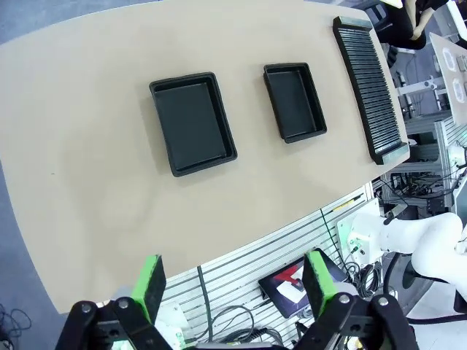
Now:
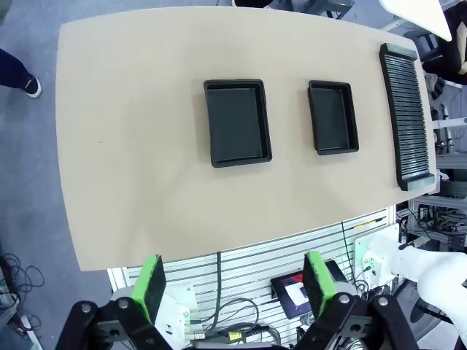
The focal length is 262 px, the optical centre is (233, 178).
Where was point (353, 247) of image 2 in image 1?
[336, 230]
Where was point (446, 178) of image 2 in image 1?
[414, 143]
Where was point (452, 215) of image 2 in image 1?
[426, 178]
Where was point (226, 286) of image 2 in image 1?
[214, 297]
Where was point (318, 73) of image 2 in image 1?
[272, 57]
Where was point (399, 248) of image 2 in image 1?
[384, 223]
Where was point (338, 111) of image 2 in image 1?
[299, 93]
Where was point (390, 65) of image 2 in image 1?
[346, 38]
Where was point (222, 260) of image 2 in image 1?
[204, 272]
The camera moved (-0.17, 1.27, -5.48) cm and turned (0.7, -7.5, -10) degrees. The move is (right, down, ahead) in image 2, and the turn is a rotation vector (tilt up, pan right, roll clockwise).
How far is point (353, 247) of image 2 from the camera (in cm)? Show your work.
Match in image 1: (336, 230)
Lens distortion: too large to triangulate
Depth by eye ~ 86.1 cm
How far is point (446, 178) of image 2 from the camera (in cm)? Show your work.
Match in image 1: (414, 143)
Lens distortion: too large to triangulate
Depth by eye ~ 155.8 cm
